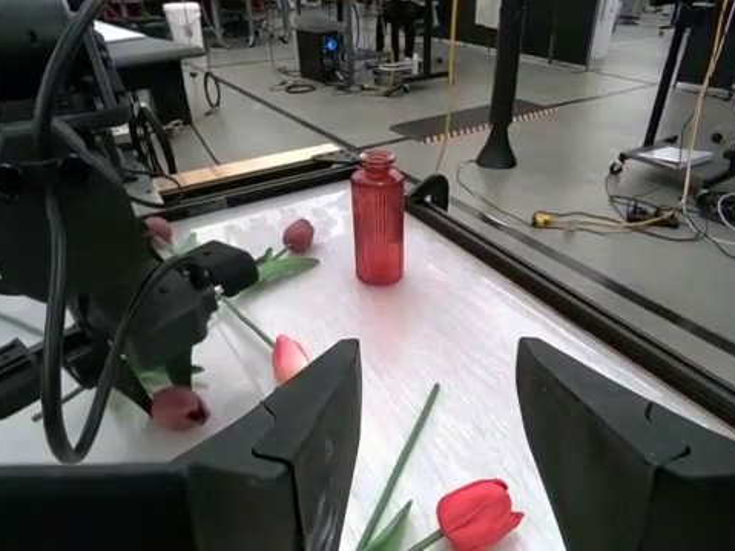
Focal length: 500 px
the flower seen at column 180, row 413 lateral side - Left
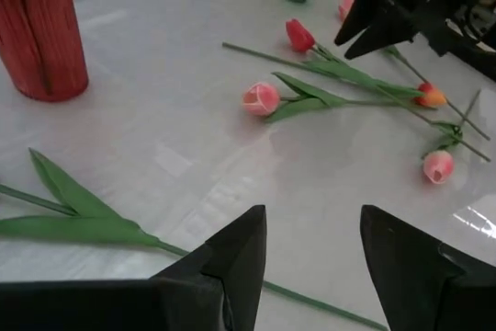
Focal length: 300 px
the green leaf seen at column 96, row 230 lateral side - Left
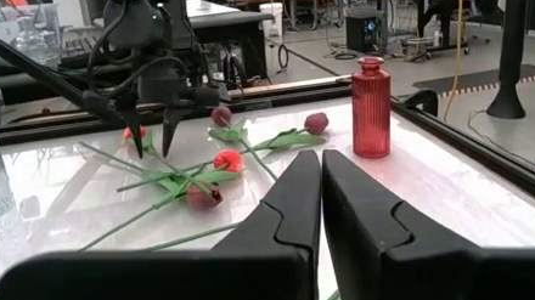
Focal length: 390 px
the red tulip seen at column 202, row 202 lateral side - Left
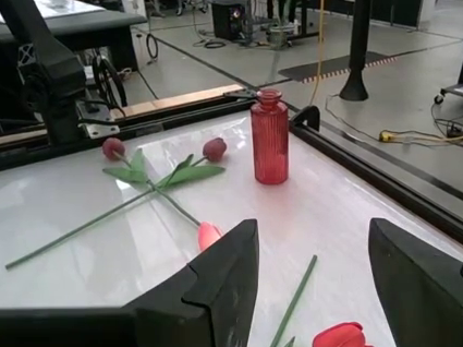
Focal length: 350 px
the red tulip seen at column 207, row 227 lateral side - Left
